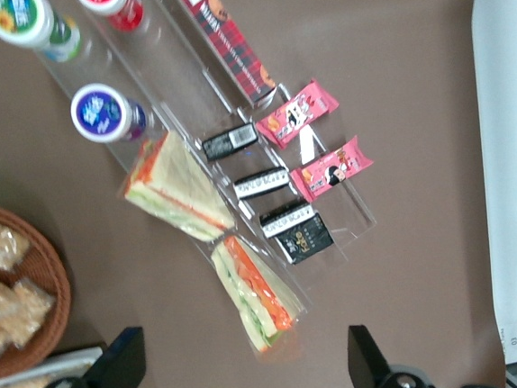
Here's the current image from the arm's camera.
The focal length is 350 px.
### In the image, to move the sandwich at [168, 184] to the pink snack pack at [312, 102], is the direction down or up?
Up.

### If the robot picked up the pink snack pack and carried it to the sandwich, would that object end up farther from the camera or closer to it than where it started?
Closer.

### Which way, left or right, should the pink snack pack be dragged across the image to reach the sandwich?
Left.

